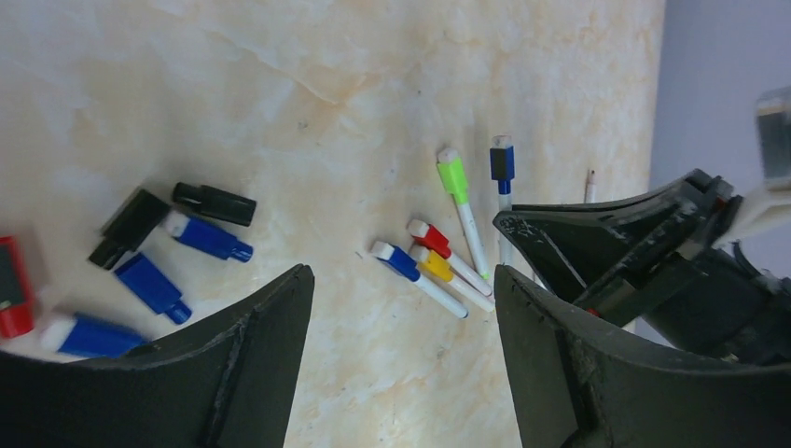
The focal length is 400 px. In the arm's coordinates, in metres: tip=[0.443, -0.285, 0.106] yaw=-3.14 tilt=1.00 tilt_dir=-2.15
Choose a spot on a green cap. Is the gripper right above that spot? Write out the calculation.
Green cap: pixel (449, 165)
Spot straight below the gripper: (294, 249)
Offset right in the picture ≈ 0.107 m
Offset up in the picture ≈ 0.048 m
Picture right, in the arm's axes = (cos(yaw), sin(yaw)) = (cos(-3.14), sin(-3.14)) = (-1.000, -0.002)
Picture up, in the arm's axes = (-sin(yaw), cos(yaw)) = (0.002, -1.000)
Move = offset right × picture right + offset up × picture up = 0.107 × (-1.000, -0.002) + 0.048 × (0.002, -1.000) = (-0.107, -0.048) m
Goal = tip + move = (0.443, -0.285) + (-0.107, -0.048) = (0.336, -0.333) m
Distance to move = √((-0.107)² + (-0.048)²) = 0.117 m
Lined up (within 0.02 m)? 0.117 ≥ 0.02, so no
